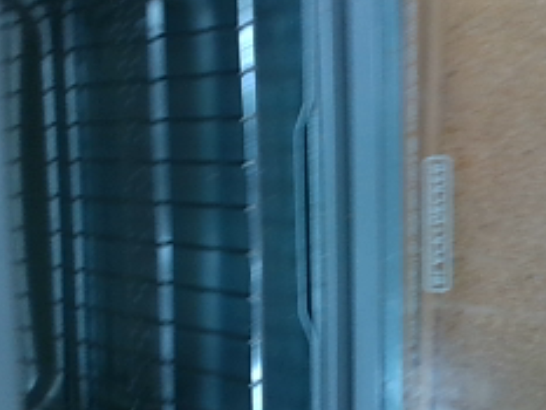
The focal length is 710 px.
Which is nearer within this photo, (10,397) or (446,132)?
(10,397)

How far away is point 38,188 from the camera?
48.0cm

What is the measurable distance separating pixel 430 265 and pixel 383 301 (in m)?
0.027

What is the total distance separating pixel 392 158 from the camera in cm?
31.7

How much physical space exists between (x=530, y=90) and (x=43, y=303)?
33.2cm

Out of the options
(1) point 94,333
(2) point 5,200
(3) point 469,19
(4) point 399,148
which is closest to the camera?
(2) point 5,200

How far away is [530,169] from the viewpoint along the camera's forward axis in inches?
13.50

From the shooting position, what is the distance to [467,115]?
1.192 feet

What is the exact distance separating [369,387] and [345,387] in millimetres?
11

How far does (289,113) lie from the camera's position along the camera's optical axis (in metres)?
0.319

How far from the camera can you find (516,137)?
34.7 centimetres

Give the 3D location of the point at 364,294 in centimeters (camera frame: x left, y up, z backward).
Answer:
(-4.2, -4.1, -32.6)

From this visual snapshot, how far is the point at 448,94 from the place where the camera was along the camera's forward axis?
1.212 feet

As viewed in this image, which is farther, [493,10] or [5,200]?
[493,10]

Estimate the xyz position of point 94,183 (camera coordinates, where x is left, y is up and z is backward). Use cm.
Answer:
(10.7, 1.2, -44.2)

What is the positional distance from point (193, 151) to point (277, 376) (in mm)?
137

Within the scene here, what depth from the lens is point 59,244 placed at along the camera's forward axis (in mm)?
468

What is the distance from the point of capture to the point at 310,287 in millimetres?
322

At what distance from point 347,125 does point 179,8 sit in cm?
12.8

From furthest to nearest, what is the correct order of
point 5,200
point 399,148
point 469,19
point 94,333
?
1. point 94,333
2. point 469,19
3. point 399,148
4. point 5,200

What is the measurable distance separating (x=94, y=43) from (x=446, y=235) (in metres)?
0.242

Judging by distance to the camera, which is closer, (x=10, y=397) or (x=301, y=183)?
(x=10, y=397)

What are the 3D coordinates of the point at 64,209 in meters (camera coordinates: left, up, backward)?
(0.130, -0.003, -0.464)
